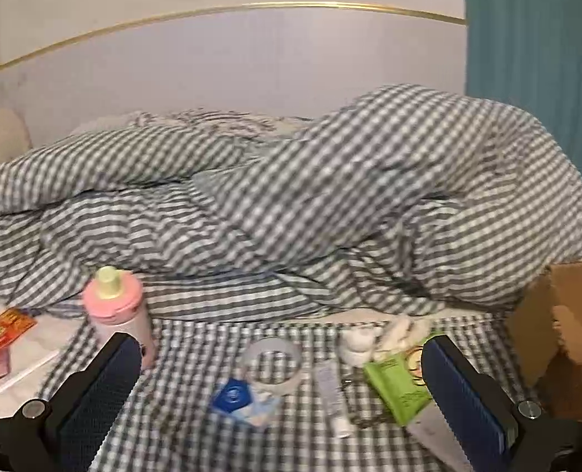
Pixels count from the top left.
depth to pixel <391, 435> - 349 mm
pixel <85, 59> depth estimate - 1111 mm
farther from viewpoint pixel <162, 280> vs pixel <257, 174> - Pixel <162, 280>
